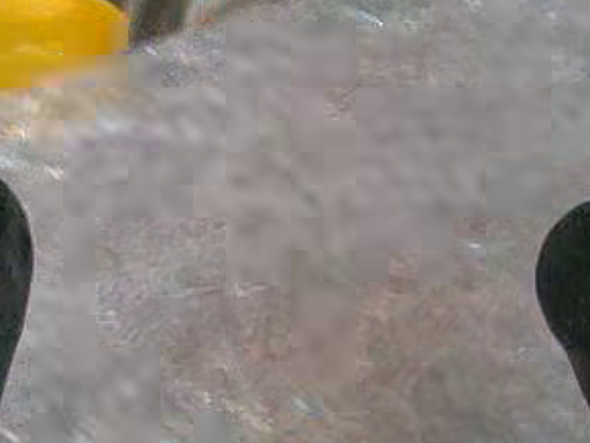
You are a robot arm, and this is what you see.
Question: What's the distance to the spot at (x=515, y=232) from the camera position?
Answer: Roughly 16.0 cm.

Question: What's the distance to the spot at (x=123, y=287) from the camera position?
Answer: Roughly 14.0 cm.

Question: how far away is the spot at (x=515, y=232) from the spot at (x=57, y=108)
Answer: Roughly 9.5 cm.

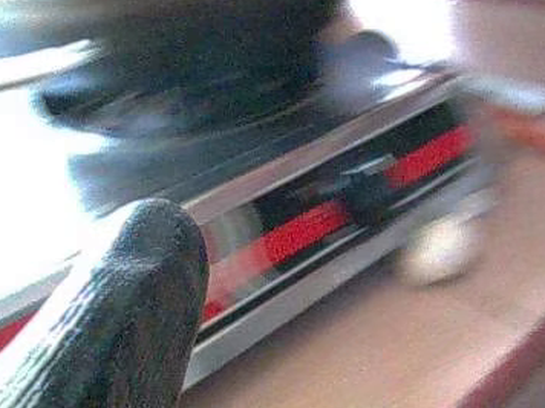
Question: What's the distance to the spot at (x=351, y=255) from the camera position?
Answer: Roughly 36.3 cm.

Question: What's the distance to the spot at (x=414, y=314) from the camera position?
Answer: Roughly 35.5 cm.

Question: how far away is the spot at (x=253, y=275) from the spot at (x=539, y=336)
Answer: Roughly 16.3 cm.

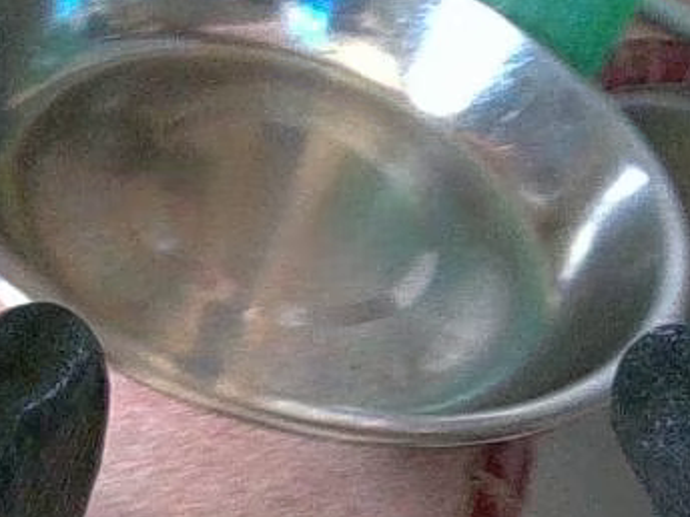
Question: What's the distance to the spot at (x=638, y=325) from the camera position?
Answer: Roughly 16.3 cm.

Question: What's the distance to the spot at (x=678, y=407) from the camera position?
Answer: Roughly 9.0 cm.

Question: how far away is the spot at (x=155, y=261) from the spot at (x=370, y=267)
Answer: Roughly 5.0 cm.

